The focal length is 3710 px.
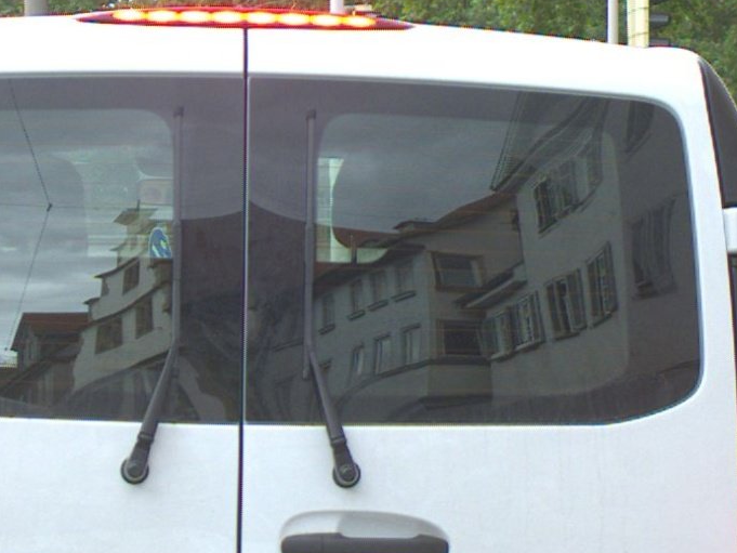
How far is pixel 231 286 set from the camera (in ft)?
17.7

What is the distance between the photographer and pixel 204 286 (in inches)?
213

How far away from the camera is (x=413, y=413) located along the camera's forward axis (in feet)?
18.0

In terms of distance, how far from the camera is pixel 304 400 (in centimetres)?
549

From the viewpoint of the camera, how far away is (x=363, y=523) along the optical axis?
5.45 metres

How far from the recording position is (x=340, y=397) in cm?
542

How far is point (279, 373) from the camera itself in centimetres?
544

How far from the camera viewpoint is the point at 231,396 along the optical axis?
543 centimetres

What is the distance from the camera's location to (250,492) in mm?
5434
